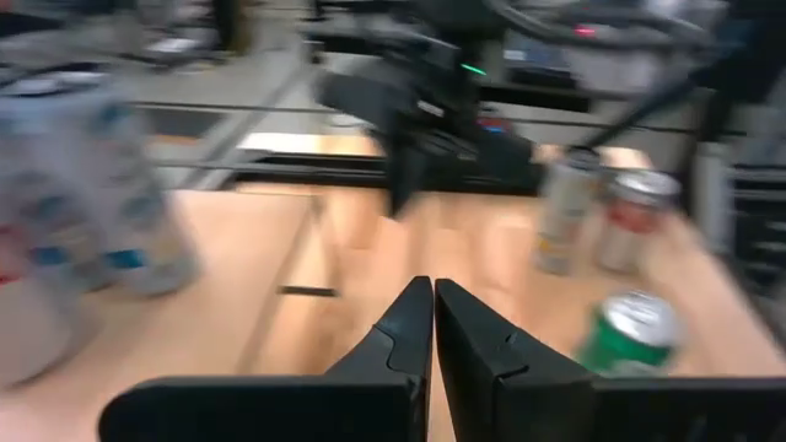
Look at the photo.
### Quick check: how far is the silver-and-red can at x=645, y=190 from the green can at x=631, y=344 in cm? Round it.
roughly 22 centimetres

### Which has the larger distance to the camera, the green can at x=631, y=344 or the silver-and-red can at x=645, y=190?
the silver-and-red can

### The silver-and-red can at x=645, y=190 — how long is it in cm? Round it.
roughly 13 centimetres

